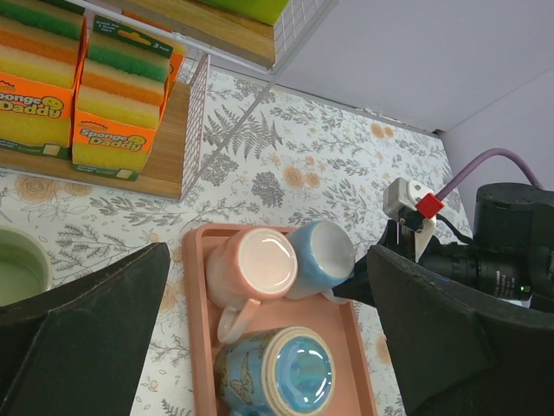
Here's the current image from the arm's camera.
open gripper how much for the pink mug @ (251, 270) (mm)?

112 millimetres.

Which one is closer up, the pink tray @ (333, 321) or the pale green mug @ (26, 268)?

The pale green mug.

